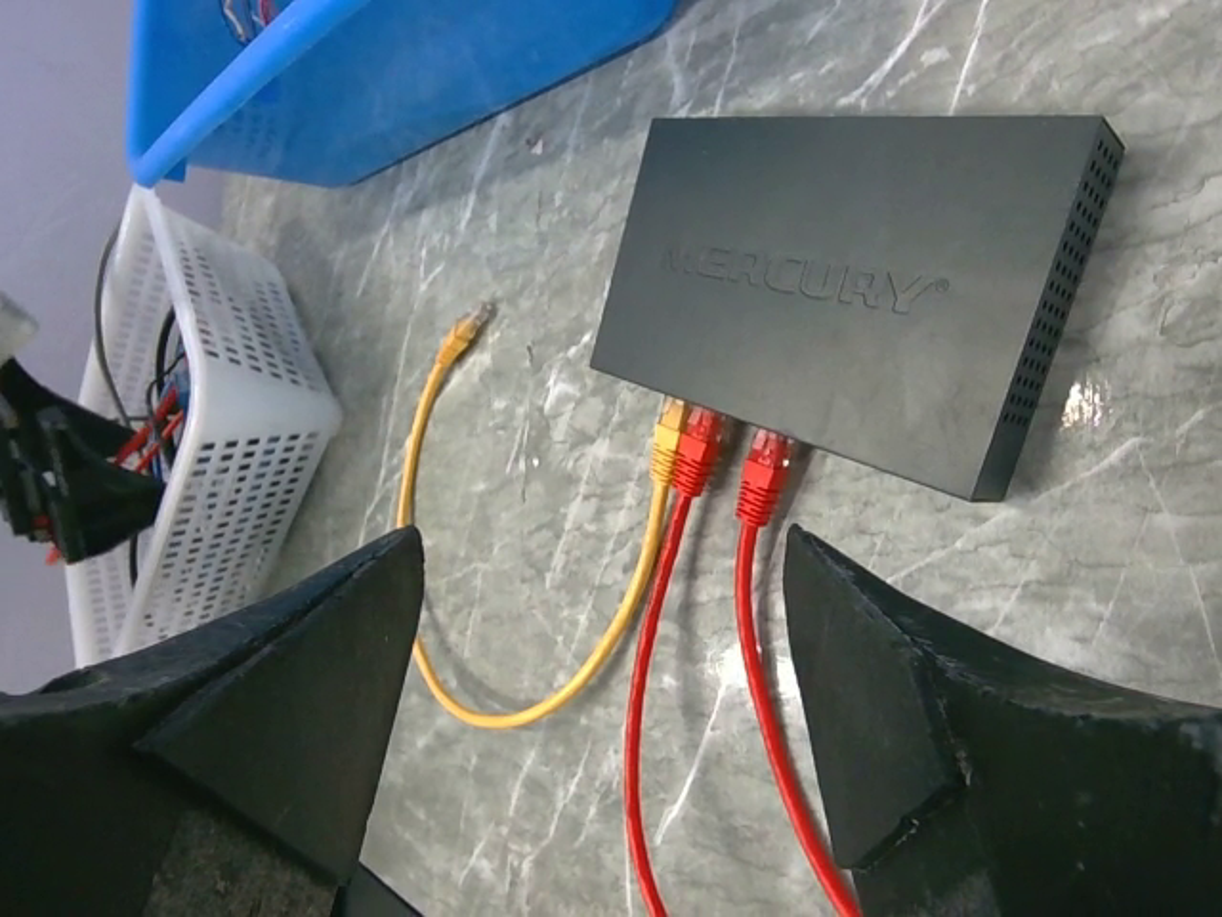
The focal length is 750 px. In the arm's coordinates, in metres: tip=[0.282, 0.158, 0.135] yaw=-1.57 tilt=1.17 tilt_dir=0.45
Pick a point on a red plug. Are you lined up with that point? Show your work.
Red plug: pixel (766, 469)
Going straight down, the gripper lands at: (899, 543)
Error right in the picture ≈ -0.037 m
Error up in the picture ≈ 0.024 m
Picture right, in the arm's axes = (cos(yaw), sin(yaw)) = (cos(-1.57), sin(-1.57)) = (0.001, -1.000)
Picture up, in the arm's axes = (-sin(yaw), cos(yaw)) = (1.000, 0.001)
Move = error right × picture right + error up × picture up = -0.037 × (0.001, -1.000) + 0.024 × (1.000, 0.001) = (0.024, 0.037) m
Goal = tip + move = (0.282, 0.158) + (0.024, 0.037) = (0.306, 0.195) m
Distance to move = √(0.024² + 0.037²) = 0.044 m
Lined up (within 0.02 m)? 0.044 ≥ 0.02, so no
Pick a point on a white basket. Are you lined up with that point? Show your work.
White basket: pixel (260, 425)
Going straight down, the gripper lands at: (899, 543)
Error right in the picture ≈ -0.362 m
Error up in the picture ≈ 0.067 m
Picture right, in the arm's axes = (cos(yaw), sin(yaw)) = (cos(-1.57), sin(-1.57)) = (0.001, -1.000)
Picture up, in the arm's axes = (-sin(yaw), cos(yaw)) = (1.000, 0.001)
Move = error right × picture right + error up × picture up = -0.362 × (0.001, -1.000) + 0.067 × (1.000, 0.001) = (0.067, 0.362) m
Goal = tip + move = (0.282, 0.158) + (0.067, 0.362) = (0.349, 0.520) m
Distance to move = √(0.067² + 0.362²) = 0.368 m
Lined up (within 0.02 m)? 0.368 ≥ 0.02, so no
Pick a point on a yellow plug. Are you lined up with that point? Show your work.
Yellow plug: pixel (669, 430)
Going straight down, the gripper lands at: (899, 543)
Error right in the picture ≈ -0.081 m
Error up in the picture ≈ 0.041 m
Picture right, in the arm's axes = (cos(yaw), sin(yaw)) = (cos(-1.57), sin(-1.57)) = (0.001, -1.000)
Picture up, in the arm's axes = (-sin(yaw), cos(yaw)) = (1.000, 0.001)
Move = error right × picture right + error up × picture up = -0.081 × (0.001, -1.000) + 0.041 × (1.000, 0.001) = (0.041, 0.081) m
Goal = tip + move = (0.282, 0.158) + (0.041, 0.081) = (0.323, 0.239) m
Distance to move = √(0.041² + 0.081²) = 0.091 m
Lined up (within 0.02 m)? 0.091 ≥ 0.02, so no
